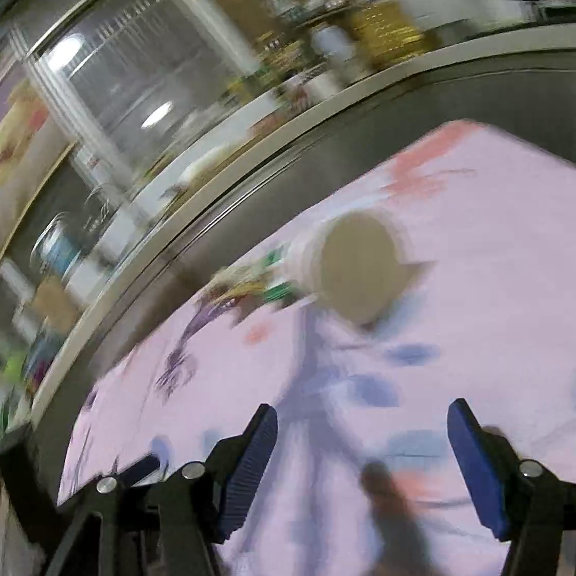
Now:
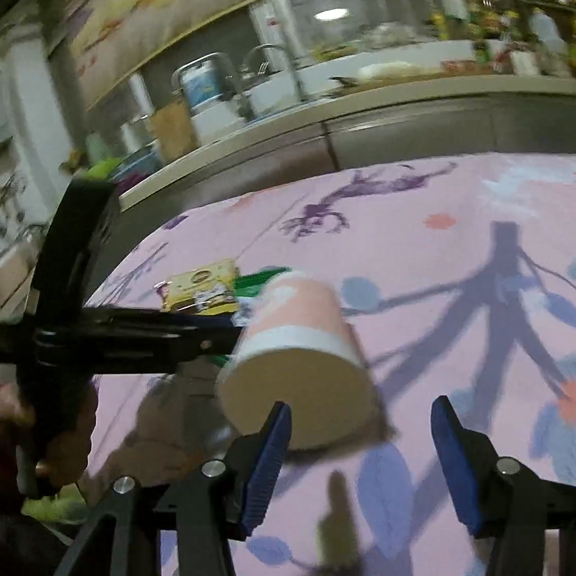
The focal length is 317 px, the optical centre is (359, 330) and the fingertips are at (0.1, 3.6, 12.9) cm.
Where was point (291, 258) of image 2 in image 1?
[167, 422]
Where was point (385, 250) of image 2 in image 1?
[221, 389]
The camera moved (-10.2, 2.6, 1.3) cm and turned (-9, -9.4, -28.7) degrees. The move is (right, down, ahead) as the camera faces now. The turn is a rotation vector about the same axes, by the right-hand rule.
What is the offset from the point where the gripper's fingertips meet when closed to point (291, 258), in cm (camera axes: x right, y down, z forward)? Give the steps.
Match in image 1: (167, 422)
Lens distortion: too large to triangulate
Depth by eye ≈ 30.5 cm
Right of the camera ≈ -6.7 cm
Down from the camera ≈ -7.2 cm
From the fingertips = (right, down, depth) − fingertips = (-6.7, -7.2, 30.5) − (0.1, 3.6, 12.9) = (-6.8, -10.8, 17.6) cm
Would the fingertips close on that exact spot? no
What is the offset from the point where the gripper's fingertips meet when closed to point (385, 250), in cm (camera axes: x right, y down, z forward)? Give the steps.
Match in image 1: (221, 389)
Lens distortion: too large to triangulate
Depth by eye ≈ 26.5 cm
Right of the camera ≈ 2.3 cm
Down from the camera ≈ -6.8 cm
From the fingertips = (right, down, depth) − fingertips = (2.3, -6.8, 26.5) − (0.1, 3.6, 12.9) = (2.2, -10.4, 13.6) cm
Would the fingertips close on that exact spot? no
